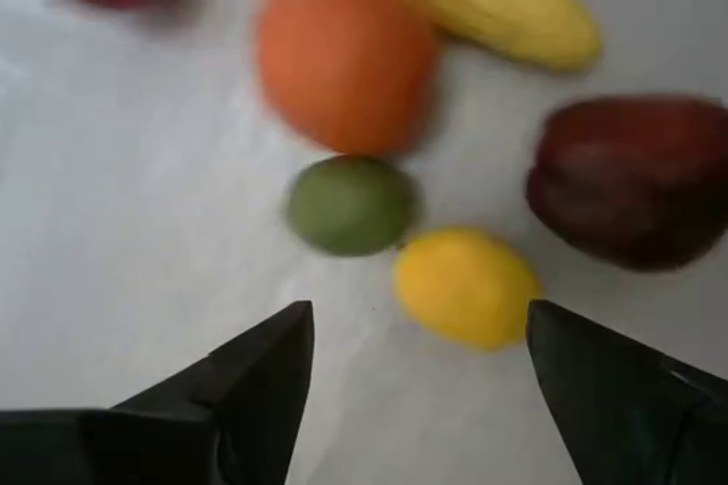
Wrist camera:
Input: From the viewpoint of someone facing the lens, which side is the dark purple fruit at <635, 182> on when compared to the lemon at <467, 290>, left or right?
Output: left
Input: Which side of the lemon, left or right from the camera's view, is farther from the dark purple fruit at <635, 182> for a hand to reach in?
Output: left
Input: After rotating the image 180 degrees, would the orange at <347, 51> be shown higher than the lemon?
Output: no
